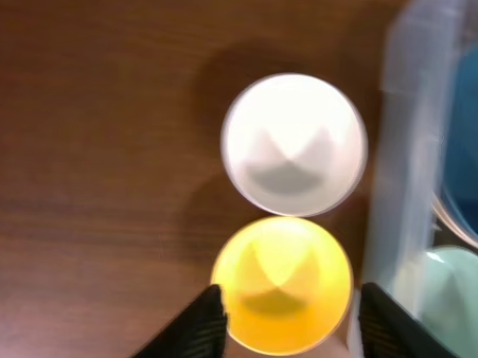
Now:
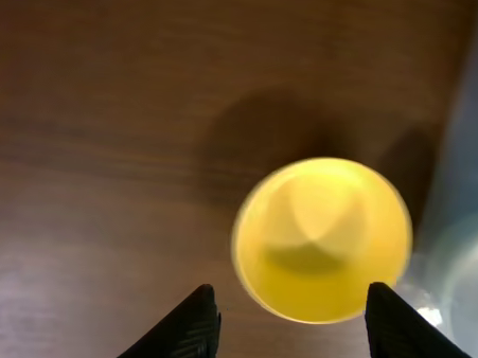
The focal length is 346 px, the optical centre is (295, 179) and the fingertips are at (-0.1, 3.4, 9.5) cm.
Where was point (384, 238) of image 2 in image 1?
[333, 279]
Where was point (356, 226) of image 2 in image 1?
[311, 272]
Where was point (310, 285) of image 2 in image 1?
[278, 325]
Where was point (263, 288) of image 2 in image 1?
[238, 328]
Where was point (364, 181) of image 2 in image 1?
[312, 234]
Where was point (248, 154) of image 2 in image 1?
[220, 218]
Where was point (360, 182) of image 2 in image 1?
[311, 235]
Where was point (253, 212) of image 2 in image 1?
[226, 265]
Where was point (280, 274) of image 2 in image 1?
[252, 317]
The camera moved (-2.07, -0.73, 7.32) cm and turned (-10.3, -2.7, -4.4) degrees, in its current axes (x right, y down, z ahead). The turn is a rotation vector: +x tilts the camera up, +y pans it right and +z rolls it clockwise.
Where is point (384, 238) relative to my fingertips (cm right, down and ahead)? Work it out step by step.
In image 1: (333, 279)
Lens distortion: small
With the camera's turn undone = (333, 279) rotated by (10.3, 2.7, 4.4) degrees = (343, 218)
Shift in x = 343 - 384 = -41 px
Pixels from centre = 343 - 295 = 48 px
Depth = (focal length * move right - pixels from centre * move ahead) / shift = (346 * (-2.07) - 48 * 7.32) / (-41) = (-716.22 - 351.36) / (-41) = -1067.58 / (-41) = 26.0 cm
Right of the camera = (x - centre x) * depth / focal length = (384 - 295) * 26.0 / 346 = 6.7 cm
Down from the camera = (y - centre y) * depth / focal length = (238 - 179) * 26.0 / 346 = 4.4 cm
From the fingertips = (right, down, depth) - fingertips = (6.7, 4.4, 26.0) - (-0.1, 3.4, 9.5) = (6.8, 1.0, 16.5) cm
Would the fingertips close on that exact spot? no
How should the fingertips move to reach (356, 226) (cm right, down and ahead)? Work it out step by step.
In image 1: (311, 272)
Lens distortion: small
With the camera's turn undone = (311, 272) rotated by (10.3, 2.7, 4.4) degrees = (322, 209)
Shift in x = 322 - 356 = -34 px
Pixels from centre = 322 - 295 = 27 px
Depth = (focal length * move right - pixels from centre * move ahead) / shift = (346 * (-2.07) - 27 * 7.32) / (-34) = (-716.22 - 197.64) / (-34) = -913.86 / (-34) = 26.9 cm
Right of the camera = (x - centre x) * depth / focal length = (356 - 295) * 26.9 / 346 = 4.7 cm
Down from the camera = (y - centre y) * depth / focal length = (226 - 179) * 26.9 / 346 = 3.7 cm
From the fingertips = (right, down, depth) - fingertips = (4.7, 3.7, 26.9) - (-0.1, 3.4, 9.5) = (4.8, 0.3, 17.4) cm
Would the fingertips close on that exact spot? no
